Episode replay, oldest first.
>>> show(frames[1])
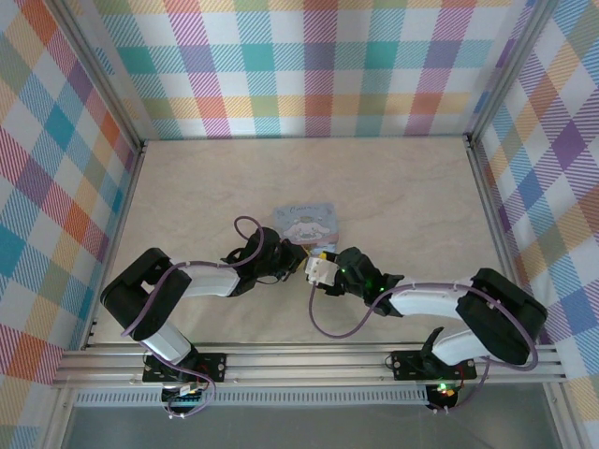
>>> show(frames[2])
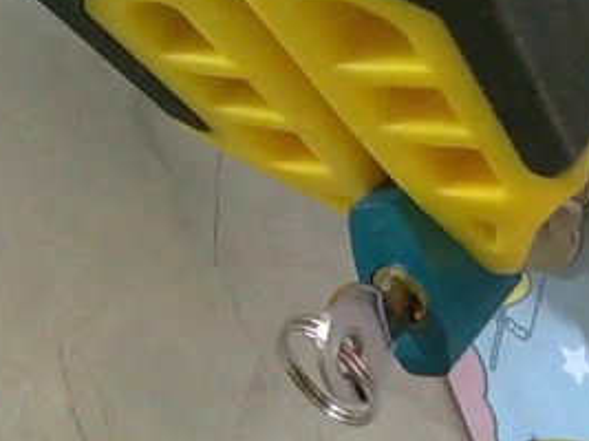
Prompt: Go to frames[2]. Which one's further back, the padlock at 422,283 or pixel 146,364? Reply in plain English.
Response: My answer is pixel 146,364.

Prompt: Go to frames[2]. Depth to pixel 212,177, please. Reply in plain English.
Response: Maybe 0.166m.

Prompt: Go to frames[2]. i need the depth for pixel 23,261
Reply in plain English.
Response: It's 0.146m away.

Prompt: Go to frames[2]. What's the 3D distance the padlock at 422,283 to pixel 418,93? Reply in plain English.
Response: Straight line: 0.026m.

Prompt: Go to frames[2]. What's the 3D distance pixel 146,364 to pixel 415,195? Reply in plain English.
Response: About 0.073m.

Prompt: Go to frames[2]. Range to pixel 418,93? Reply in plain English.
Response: The camera is 0.081m from pixel 418,93.

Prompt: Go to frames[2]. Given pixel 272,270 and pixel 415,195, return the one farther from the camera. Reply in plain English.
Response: Pixel 272,270.

